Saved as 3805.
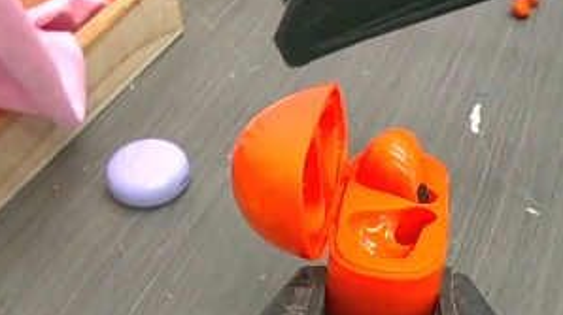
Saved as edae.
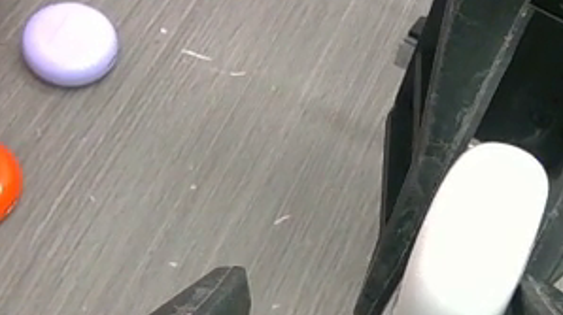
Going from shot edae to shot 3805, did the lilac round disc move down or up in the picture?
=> Down
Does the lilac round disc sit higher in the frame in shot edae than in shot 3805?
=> Yes
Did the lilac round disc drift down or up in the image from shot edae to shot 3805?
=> Down
